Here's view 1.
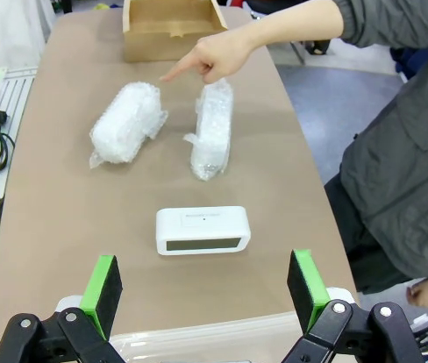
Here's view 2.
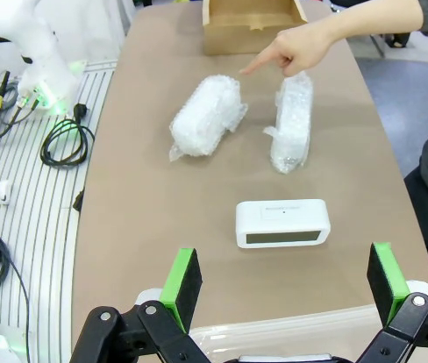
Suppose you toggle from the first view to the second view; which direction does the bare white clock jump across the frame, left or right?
right
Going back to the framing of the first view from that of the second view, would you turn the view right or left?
right
